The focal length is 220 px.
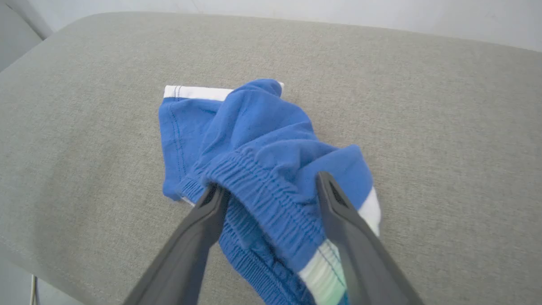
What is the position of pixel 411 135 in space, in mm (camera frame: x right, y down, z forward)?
(147, -18, 229)

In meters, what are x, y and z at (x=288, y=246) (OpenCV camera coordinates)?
(0.008, 0.044, 0.105)

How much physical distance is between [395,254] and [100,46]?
53.0 cm

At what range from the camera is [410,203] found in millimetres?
194

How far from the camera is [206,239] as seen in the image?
0.080 m

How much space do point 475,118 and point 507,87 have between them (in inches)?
3.90

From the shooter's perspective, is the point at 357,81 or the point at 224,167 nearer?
the point at 224,167

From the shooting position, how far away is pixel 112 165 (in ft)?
0.794

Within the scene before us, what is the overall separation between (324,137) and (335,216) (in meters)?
0.158

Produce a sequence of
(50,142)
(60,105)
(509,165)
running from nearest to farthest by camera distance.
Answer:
(509,165)
(50,142)
(60,105)

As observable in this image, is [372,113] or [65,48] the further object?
[65,48]

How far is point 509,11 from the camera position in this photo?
39.6 centimetres

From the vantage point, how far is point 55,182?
24.6 cm

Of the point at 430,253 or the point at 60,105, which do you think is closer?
the point at 430,253

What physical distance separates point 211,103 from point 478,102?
1.033ft

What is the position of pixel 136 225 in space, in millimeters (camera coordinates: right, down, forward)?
(-130, 71, 214)

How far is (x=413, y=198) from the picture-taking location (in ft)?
0.641

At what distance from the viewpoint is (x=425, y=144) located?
22.2cm

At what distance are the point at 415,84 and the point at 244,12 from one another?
48.6cm

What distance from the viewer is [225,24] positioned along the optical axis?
1.320ft

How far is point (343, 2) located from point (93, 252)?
2.019 feet

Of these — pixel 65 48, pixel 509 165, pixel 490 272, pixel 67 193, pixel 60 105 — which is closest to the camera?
pixel 490 272

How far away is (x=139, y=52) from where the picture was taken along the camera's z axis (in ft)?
1.157
